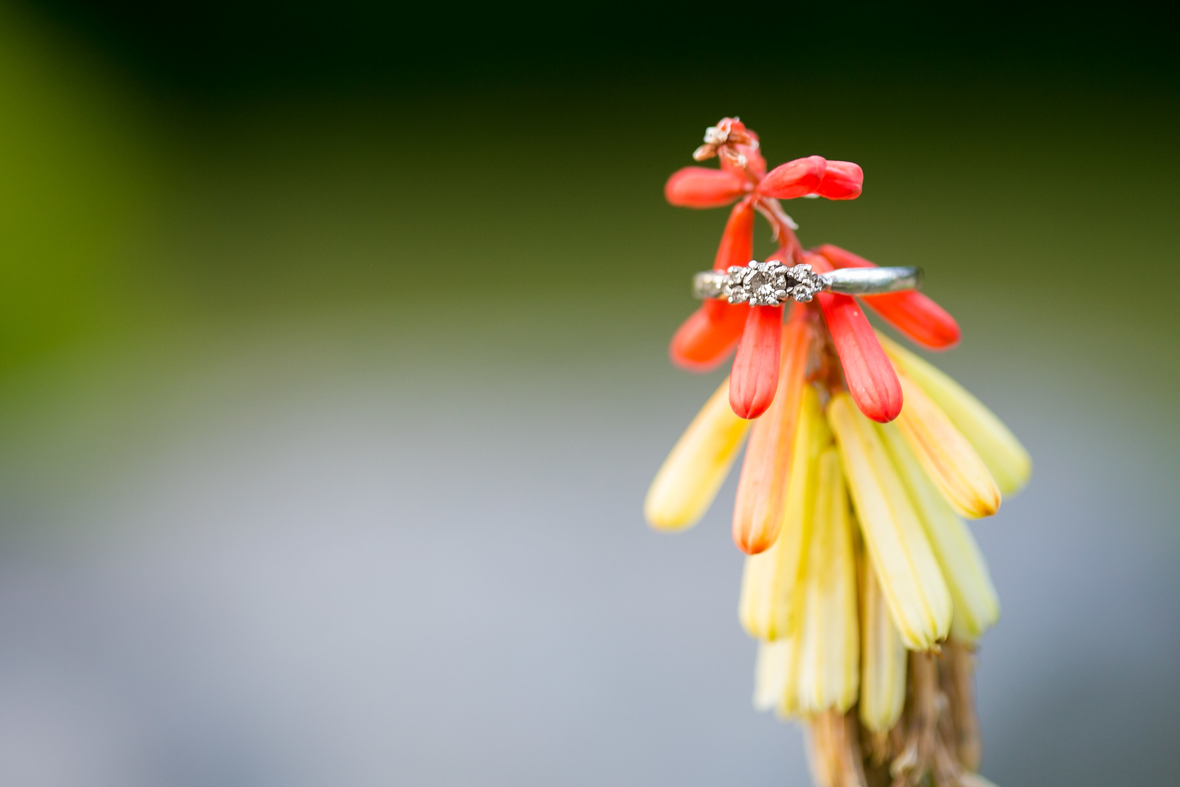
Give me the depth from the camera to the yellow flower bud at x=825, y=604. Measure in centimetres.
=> It's roughly 8.3 cm from the lens.
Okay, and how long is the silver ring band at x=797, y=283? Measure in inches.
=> I'd guess 0.7 in.
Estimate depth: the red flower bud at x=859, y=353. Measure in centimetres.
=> It's about 7.1 cm away.
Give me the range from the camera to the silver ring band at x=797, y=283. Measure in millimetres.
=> The depth is 72 mm.
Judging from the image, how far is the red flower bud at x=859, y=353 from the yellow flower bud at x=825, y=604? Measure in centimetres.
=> My estimate is 2.7 cm.
